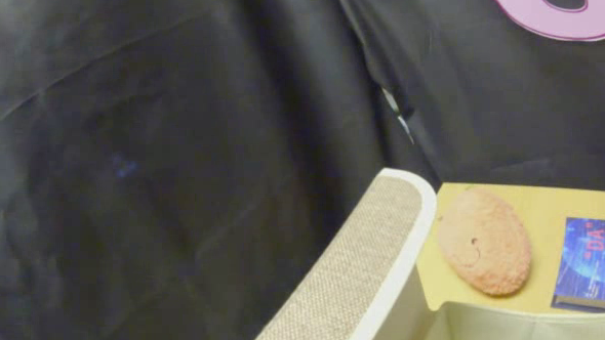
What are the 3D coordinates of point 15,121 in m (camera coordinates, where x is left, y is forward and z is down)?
(0.386, 0.338, -0.104)

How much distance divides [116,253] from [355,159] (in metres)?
0.554

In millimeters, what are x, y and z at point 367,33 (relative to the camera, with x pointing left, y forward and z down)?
(-168, 777, -402)

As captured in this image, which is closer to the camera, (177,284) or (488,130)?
(177,284)

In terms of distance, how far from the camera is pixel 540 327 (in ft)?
0.677

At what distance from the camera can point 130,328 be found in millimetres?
418

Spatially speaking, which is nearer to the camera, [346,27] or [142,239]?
[142,239]

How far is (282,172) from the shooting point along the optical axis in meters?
0.633

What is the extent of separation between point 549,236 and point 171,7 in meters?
0.801

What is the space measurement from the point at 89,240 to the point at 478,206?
58.6 centimetres

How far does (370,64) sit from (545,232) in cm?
58.9

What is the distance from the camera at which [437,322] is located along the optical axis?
0.273 m

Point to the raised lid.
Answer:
(312,331)

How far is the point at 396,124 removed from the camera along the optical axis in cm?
85.4

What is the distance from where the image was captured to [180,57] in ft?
1.715

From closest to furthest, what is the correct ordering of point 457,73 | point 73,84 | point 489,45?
point 73,84
point 489,45
point 457,73

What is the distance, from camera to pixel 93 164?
41.6 cm

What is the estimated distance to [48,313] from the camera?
1.140 ft
